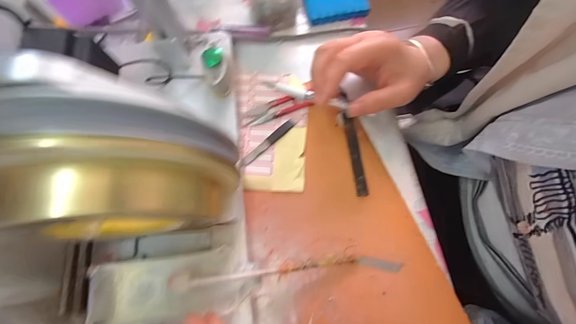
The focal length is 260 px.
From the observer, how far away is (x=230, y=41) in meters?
0.322

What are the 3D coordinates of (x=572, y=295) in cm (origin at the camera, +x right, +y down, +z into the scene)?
(19.2, 9.0, 17.3)

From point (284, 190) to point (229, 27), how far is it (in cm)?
22.4

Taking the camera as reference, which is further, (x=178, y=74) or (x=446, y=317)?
(x=178, y=74)

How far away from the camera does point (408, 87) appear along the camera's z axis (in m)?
0.246

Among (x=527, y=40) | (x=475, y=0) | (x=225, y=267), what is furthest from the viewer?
(x=475, y=0)

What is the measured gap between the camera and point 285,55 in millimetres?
337

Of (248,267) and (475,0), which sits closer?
(248,267)

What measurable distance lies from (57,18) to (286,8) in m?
0.244

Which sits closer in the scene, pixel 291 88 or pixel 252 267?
pixel 252 267

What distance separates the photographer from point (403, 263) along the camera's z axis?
0.251 m

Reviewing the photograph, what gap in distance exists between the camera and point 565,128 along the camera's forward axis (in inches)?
6.54

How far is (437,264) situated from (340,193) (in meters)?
0.113

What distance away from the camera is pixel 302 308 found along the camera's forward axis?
24.0 centimetres

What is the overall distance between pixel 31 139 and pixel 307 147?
0.760 feet

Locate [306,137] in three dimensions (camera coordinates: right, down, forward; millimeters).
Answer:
(21, -27, 290)

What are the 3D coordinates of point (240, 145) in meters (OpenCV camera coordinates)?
(-0.055, -0.018, 0.295)

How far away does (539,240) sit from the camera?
0.192 metres

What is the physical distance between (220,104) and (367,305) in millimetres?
268

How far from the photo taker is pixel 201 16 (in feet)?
1.183

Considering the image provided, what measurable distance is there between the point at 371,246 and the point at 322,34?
26.9 centimetres

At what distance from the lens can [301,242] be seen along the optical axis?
26.1cm

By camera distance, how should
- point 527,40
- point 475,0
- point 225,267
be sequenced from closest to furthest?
1. point 527,40
2. point 225,267
3. point 475,0
